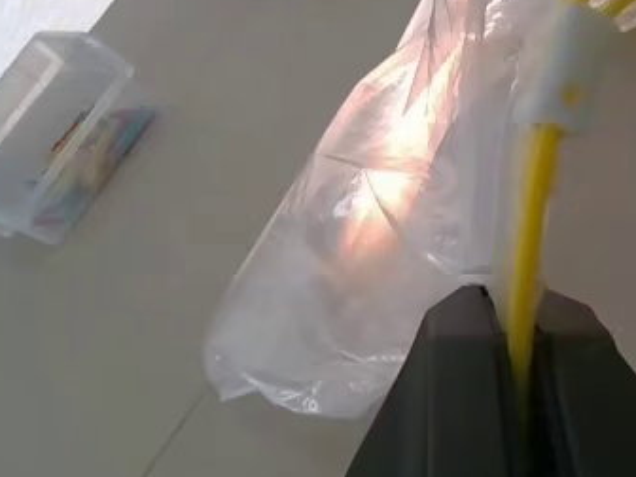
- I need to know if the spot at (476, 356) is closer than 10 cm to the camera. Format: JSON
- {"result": true}
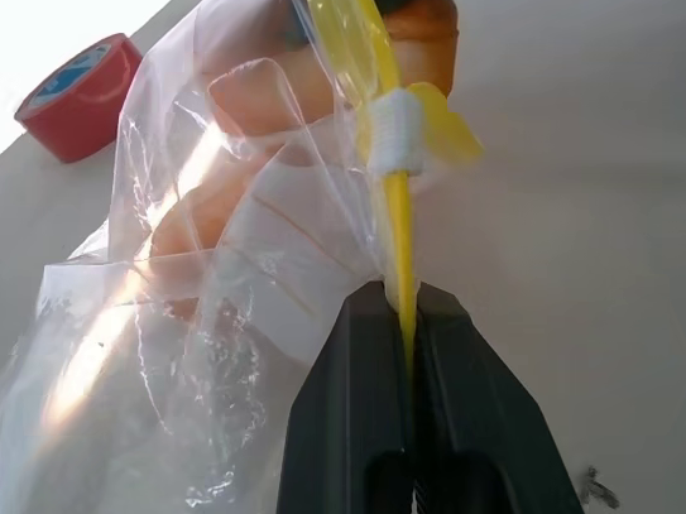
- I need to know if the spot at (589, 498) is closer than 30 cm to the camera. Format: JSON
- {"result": true}
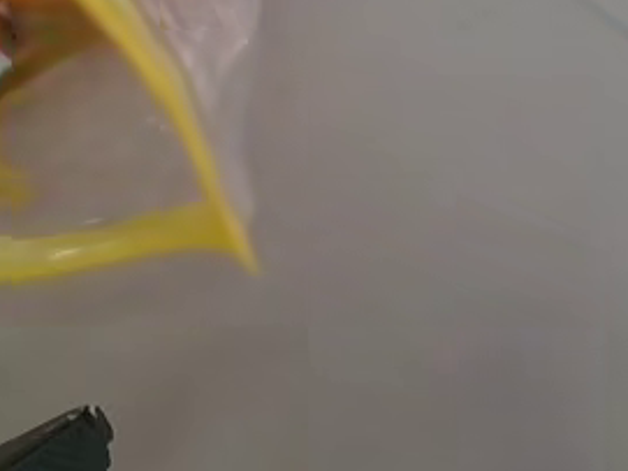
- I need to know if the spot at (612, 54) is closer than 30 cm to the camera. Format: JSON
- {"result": true}
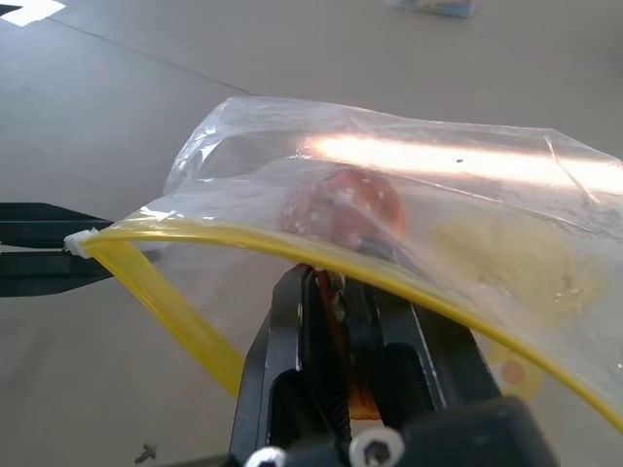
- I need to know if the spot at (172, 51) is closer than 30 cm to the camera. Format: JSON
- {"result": false}
